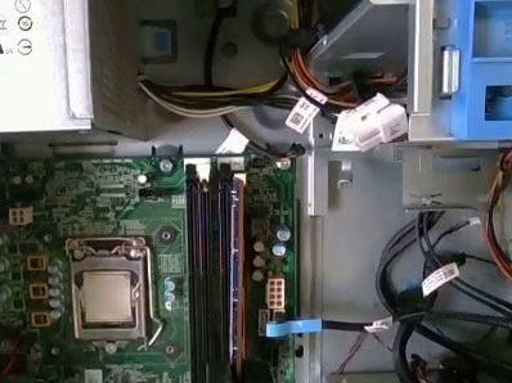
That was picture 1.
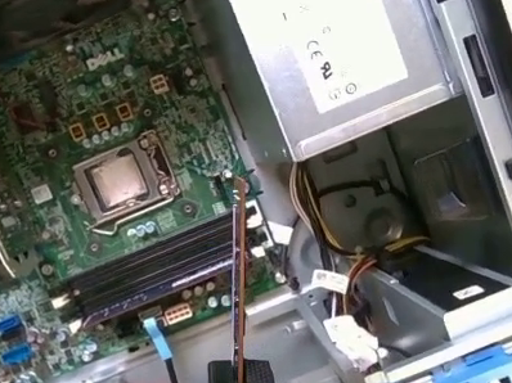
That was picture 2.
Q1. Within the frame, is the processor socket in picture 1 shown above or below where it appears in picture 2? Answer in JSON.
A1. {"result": "below"}

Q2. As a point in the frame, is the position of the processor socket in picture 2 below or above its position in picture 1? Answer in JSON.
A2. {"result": "above"}

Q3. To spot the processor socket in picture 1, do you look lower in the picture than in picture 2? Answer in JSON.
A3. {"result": "yes"}

